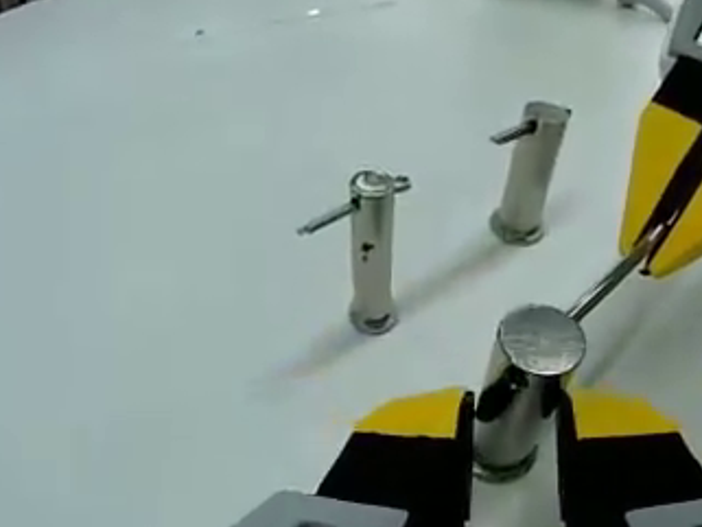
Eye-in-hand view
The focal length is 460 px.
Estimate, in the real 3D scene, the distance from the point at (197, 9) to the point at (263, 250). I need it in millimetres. 442 millimetres
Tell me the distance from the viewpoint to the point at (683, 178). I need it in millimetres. 106 millimetres
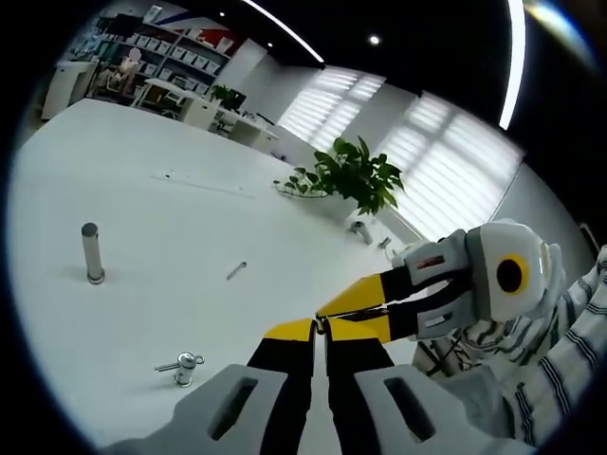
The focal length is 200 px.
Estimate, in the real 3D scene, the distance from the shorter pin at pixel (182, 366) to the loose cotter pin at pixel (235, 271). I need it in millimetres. 196 millimetres
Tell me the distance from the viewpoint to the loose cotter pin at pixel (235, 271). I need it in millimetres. 276 millimetres
